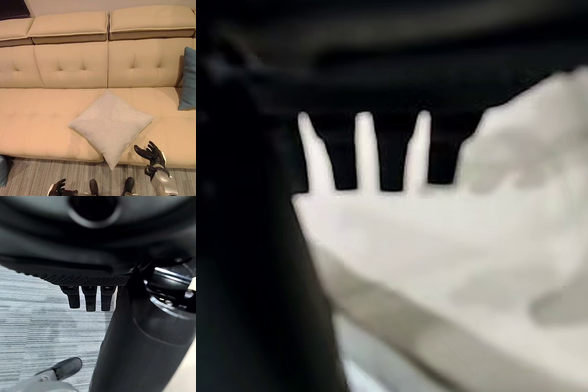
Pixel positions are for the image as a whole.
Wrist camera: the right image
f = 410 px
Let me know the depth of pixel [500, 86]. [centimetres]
7.2cm

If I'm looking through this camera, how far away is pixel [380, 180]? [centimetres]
14.0cm

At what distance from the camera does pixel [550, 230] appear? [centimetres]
25.0cm

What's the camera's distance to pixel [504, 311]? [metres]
0.259m

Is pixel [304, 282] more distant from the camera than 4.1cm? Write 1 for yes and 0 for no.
1

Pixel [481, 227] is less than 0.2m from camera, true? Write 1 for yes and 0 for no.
0

